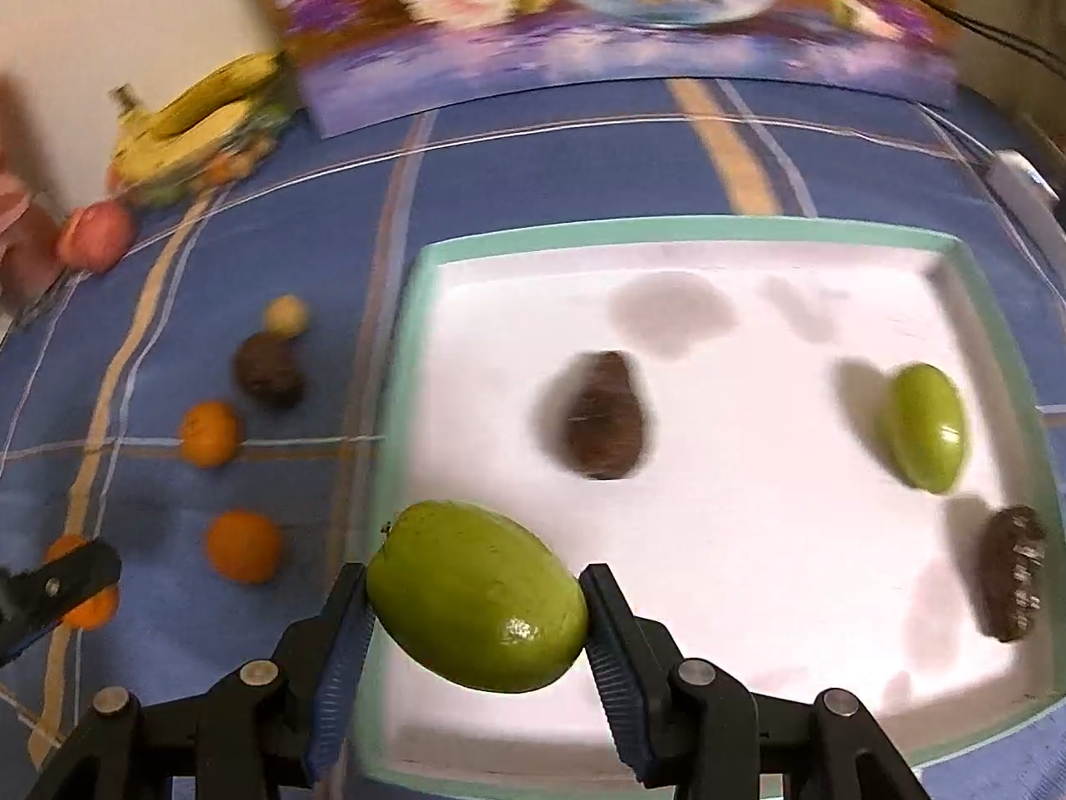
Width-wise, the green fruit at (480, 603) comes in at 5 centimetres.
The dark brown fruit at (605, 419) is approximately 3 centimetres in width.
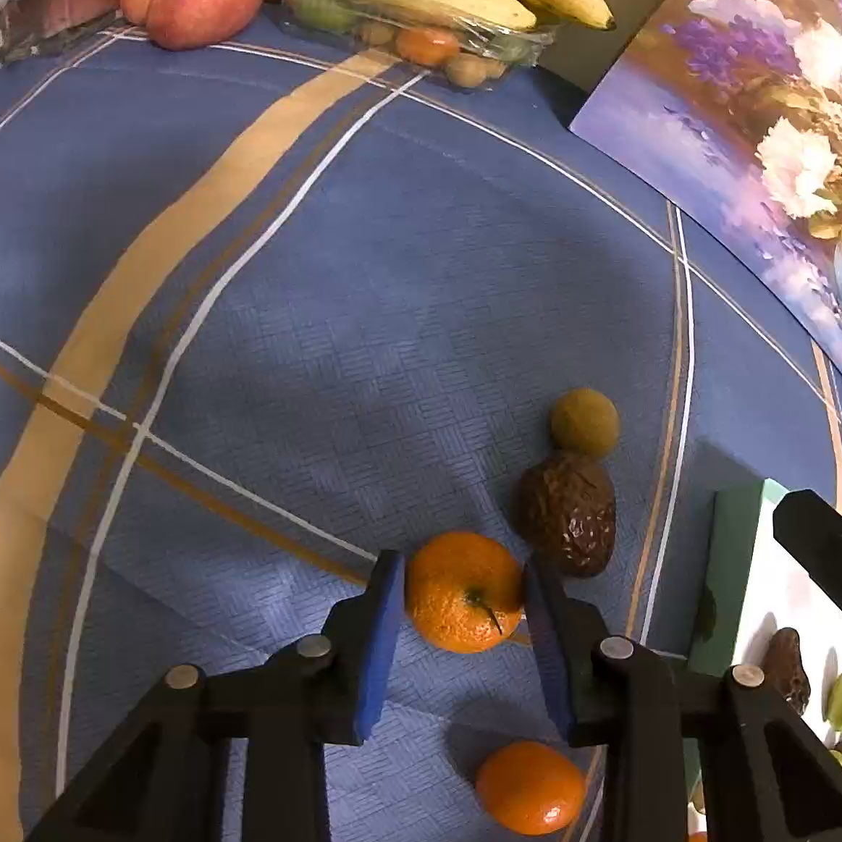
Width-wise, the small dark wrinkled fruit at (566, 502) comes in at 3 centimetres.
